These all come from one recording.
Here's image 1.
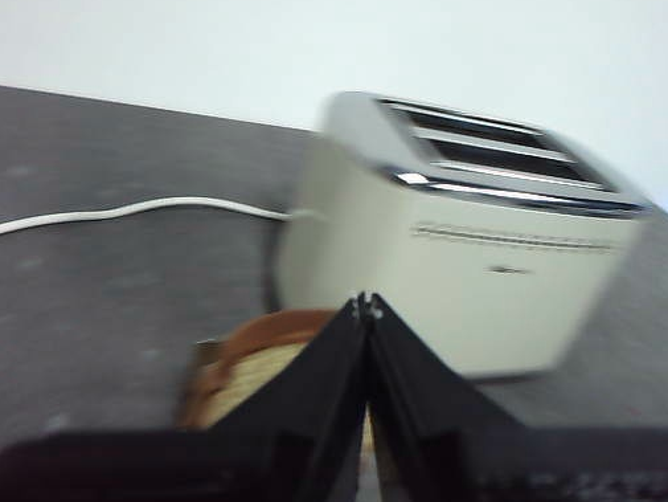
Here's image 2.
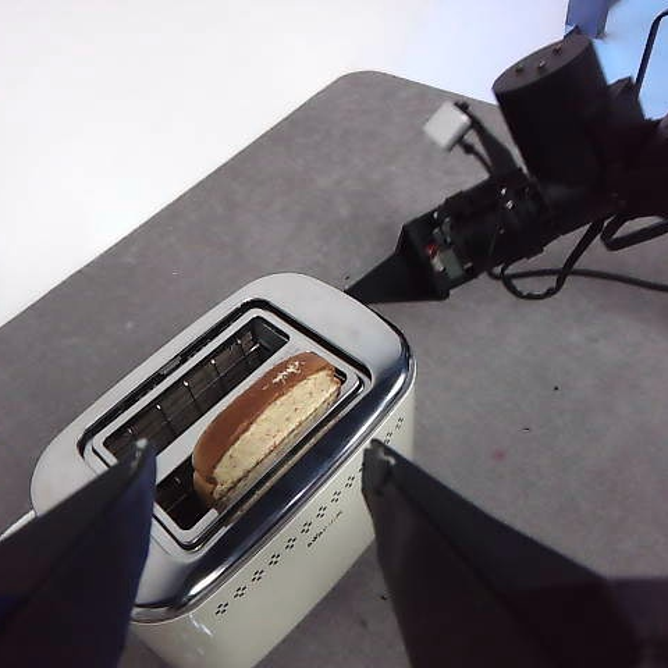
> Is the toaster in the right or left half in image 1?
right
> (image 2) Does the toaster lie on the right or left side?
left
